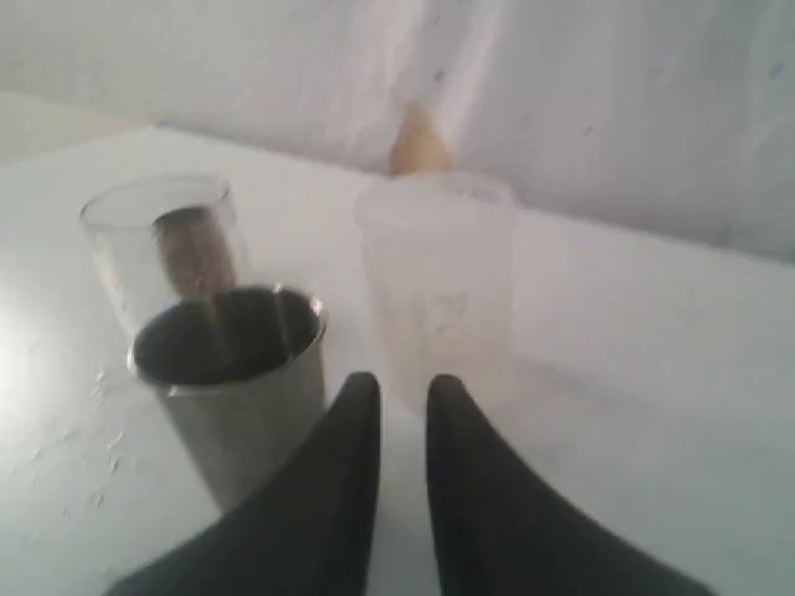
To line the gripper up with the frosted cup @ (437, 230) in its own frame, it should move 2.4 cm to the right and 2.3 cm down.
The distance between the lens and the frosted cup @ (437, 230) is 33.9 cm.
